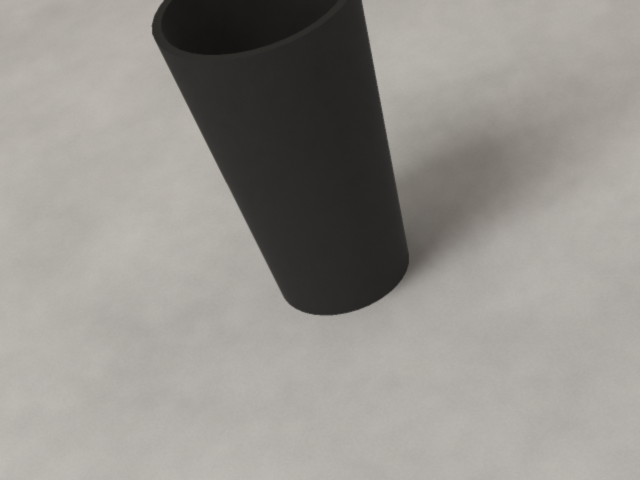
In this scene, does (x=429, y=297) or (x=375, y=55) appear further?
(x=375, y=55)

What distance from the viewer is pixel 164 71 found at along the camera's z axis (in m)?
0.74

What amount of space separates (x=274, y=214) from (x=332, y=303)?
43 mm

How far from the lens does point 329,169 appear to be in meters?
0.54

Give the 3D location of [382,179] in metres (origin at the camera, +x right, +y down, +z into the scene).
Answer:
(0.020, -0.020, 0.559)

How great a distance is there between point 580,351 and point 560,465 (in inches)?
1.89

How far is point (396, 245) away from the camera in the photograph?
22.72 inches

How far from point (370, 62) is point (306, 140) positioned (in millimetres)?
34

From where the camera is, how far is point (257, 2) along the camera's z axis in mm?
565

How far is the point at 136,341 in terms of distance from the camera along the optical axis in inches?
23.55

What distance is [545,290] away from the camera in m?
0.56

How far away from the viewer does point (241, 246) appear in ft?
2.05

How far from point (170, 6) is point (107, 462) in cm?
14.7

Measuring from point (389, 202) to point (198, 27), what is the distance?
0.278 ft

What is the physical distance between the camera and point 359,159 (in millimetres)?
545

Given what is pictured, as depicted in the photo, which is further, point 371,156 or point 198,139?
point 198,139

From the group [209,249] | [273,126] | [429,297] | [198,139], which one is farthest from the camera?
[198,139]

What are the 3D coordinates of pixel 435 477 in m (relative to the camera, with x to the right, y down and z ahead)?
(0.034, 0.070, 0.509)

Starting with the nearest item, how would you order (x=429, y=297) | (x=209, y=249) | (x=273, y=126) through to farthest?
(x=273, y=126) < (x=429, y=297) < (x=209, y=249)

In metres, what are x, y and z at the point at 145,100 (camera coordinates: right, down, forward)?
(-0.073, -0.059, 0.724)

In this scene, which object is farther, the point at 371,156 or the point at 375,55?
the point at 375,55

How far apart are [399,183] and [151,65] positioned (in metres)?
0.17

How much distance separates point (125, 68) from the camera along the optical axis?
29.54 inches
